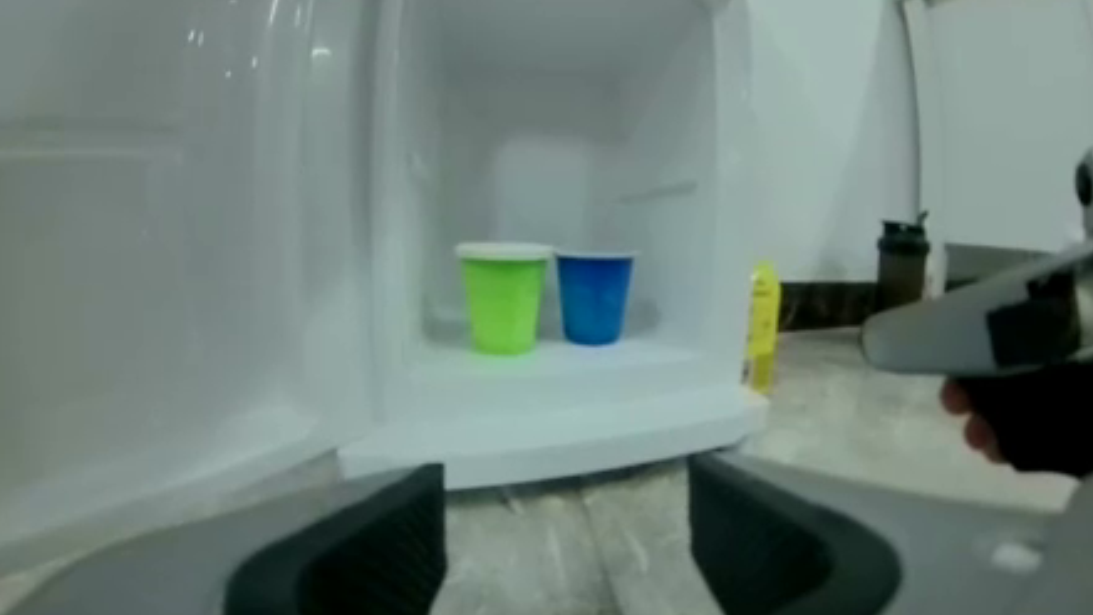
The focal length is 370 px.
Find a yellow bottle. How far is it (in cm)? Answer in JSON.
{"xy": [764, 328], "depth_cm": 31.2}
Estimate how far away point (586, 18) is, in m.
0.27
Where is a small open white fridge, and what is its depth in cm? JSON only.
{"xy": [566, 395], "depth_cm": 24.0}
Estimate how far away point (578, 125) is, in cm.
37.1
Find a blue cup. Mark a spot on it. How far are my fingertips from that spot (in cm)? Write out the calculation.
Where the fingertips would meet: at (577, 454), depth ≈ 11.0 cm
Blue cup: at (596, 296), depth ≈ 27.8 cm
Ahead = object depth - fingertip depth = 27.8 - 11.0 = 16.8 cm
Right of the fingertips ≈ 2.5 cm
Down from the fingertips ≈ -4.3 cm
Distance = sqrt(ahead^2 + right^2 + down^2) = sqrt(16.8^2 + 2.5^2 + (-4.3)^2) = 17.5 cm
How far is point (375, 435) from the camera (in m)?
0.19
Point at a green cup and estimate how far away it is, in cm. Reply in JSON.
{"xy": [504, 298], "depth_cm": 25.2}
